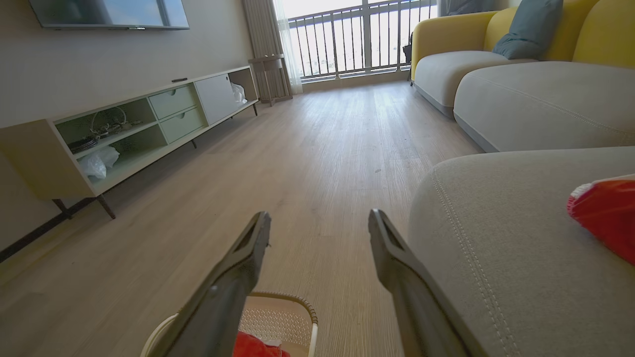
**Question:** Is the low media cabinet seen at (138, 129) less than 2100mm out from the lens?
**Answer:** yes

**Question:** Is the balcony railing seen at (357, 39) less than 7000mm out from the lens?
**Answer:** yes

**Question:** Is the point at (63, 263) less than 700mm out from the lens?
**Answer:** no

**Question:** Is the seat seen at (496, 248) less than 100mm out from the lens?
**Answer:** no

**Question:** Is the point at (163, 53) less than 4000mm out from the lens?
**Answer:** yes

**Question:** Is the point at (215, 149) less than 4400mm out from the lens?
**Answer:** yes

